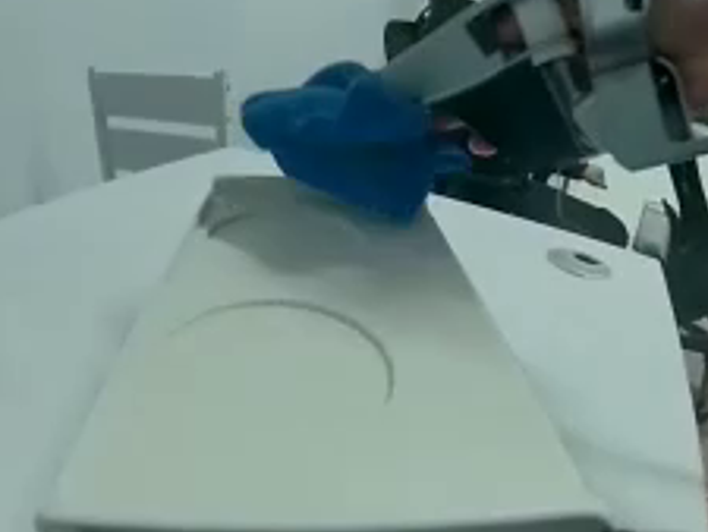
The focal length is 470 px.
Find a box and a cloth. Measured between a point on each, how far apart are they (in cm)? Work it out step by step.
Box: pixel (328, 417), depth ≈ 13.1 cm
Cloth: pixel (350, 140), depth ≈ 23.1 cm
Difference across the image ≈ 11.5 cm
Depth difference = 23.1 − 13.1 = 10.0 cm
Straight-line distance = √(difference across the image² + depth difference²) = √(11.5² + 10.0²) = 15.2 cm
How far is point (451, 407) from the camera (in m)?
0.137
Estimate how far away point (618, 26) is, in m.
0.161
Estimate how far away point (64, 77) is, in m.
1.025
